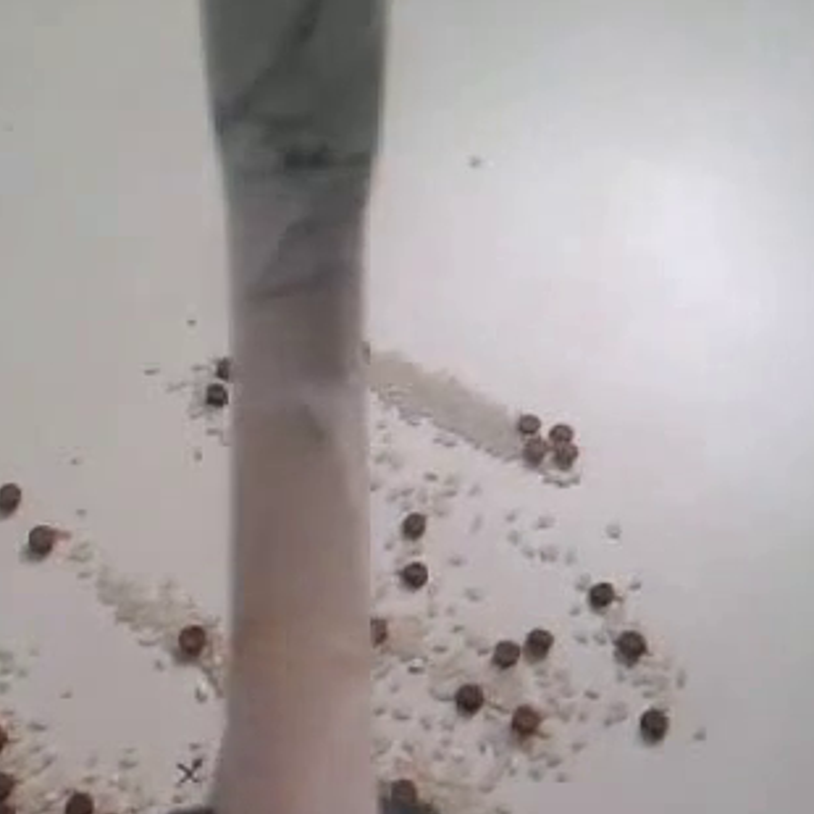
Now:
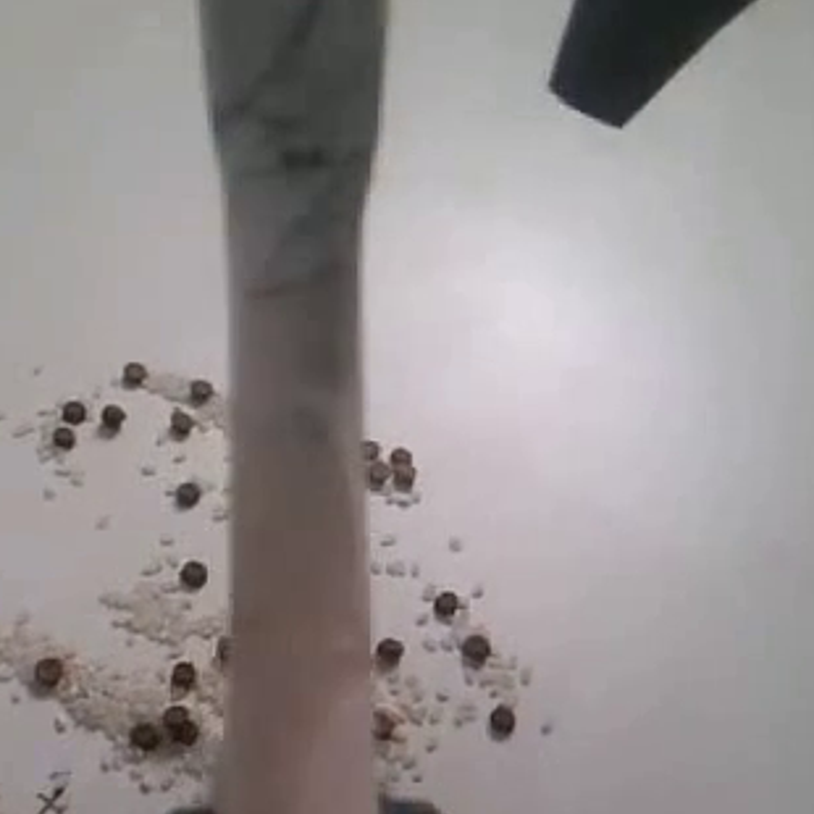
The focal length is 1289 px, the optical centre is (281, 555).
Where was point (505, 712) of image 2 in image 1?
[657, 715]
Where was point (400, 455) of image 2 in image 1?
[561, 431]
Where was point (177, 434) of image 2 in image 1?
hidden
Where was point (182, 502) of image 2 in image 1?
hidden
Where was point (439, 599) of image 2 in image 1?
[595, 589]
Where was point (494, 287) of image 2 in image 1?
[673, 250]
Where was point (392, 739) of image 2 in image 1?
[538, 734]
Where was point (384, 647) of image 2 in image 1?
[533, 637]
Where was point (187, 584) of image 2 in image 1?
hidden
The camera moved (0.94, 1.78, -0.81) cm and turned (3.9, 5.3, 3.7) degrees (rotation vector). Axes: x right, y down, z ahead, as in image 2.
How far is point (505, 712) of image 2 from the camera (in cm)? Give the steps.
Same point in image 1: (657, 715)
Lens distortion: small
With the camera's turn undone = (657, 715) rotated by (-3.9, -5.3, -3.7) degrees = (546, 780)
Disparity in y = 780 - 712 = 68 px
Pixels from centre = 780 - 555 = 225 px
Depth = (focal length * move down - pixels from centre * move ahead) / disparity = (1289 * 1.78 - 225 * (-0.81)) / 68 = (2294.42 - (-182.25)) / 68 = 2476.67 / 68 = 36.4 cm
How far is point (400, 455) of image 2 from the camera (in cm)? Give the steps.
Same point in image 1: (561, 431)
Lens distortion: small
With the camera's turn undone = (561, 431) rotated by (-3.9, -5.3, -3.7) degrees = (432, 507)
Disparity in y = 507 - 455 = 52 px
Pixels from centre = 507 - 555 = -48 px
Depth = (focal length * move down - pixels from centre * move ahead) / disparity = (1289 * 1.78 - (-48) * (-0.81)) / 52 = (2294.42 - 38.88) / 52 = 2255.54 / 52 = 43.4 cm
